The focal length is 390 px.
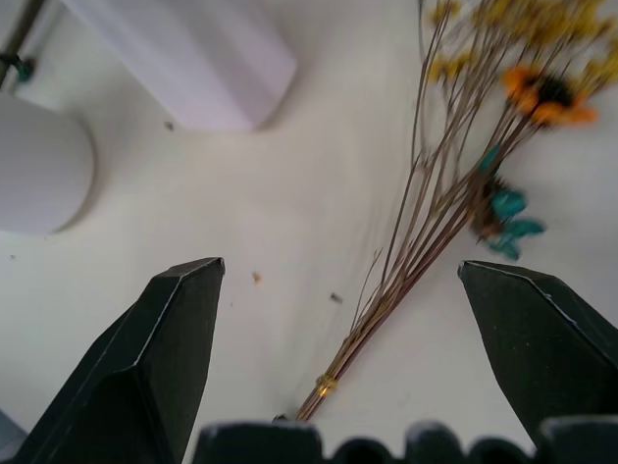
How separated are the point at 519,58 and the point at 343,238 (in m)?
0.120

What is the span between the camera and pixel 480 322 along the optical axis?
0.096 m

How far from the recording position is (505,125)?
18.9 centimetres

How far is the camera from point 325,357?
0.196 meters

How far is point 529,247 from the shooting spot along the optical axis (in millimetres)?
175

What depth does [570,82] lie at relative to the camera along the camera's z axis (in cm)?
17.7

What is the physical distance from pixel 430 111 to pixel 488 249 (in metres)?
0.076

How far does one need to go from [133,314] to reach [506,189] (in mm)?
168

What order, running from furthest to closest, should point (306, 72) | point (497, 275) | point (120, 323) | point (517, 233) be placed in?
point (306, 72)
point (517, 233)
point (497, 275)
point (120, 323)

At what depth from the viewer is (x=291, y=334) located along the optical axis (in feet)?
0.667

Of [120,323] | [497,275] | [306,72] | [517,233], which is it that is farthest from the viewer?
[306,72]

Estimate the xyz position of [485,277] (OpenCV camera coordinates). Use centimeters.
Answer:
(4.2, 1.1, 9.3)

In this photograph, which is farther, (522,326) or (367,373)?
(367,373)

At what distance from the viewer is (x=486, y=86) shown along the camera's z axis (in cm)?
19.3

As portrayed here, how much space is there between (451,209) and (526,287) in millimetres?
115

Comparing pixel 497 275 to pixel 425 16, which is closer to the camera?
pixel 497 275

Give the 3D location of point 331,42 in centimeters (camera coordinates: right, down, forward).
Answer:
(1.3, -11.1, 22.5)

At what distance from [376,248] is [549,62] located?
0.117 m

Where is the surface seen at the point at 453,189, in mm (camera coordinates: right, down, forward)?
(70, -20, 188)

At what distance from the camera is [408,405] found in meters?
0.181

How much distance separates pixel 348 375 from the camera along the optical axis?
0.192m

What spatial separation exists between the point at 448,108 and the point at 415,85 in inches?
0.88

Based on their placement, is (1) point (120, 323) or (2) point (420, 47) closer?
(1) point (120, 323)
